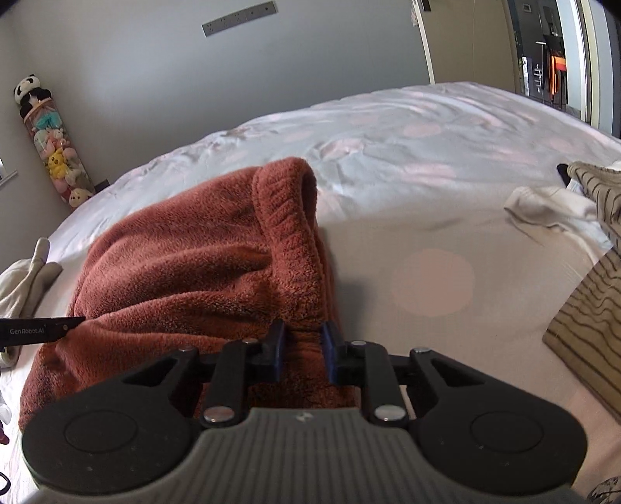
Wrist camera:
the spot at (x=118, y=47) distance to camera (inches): 44.6
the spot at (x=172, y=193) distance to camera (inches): 21.5
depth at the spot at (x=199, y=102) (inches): 56.7
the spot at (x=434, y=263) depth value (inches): 8.7
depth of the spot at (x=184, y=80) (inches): 53.3
